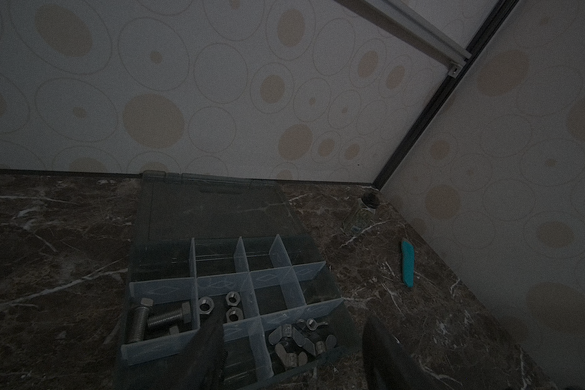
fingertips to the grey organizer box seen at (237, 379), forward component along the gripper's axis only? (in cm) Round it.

10 cm

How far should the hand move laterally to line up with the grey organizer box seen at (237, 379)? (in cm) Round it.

left: 7 cm

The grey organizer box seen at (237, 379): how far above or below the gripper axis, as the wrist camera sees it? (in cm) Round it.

down: 23 cm

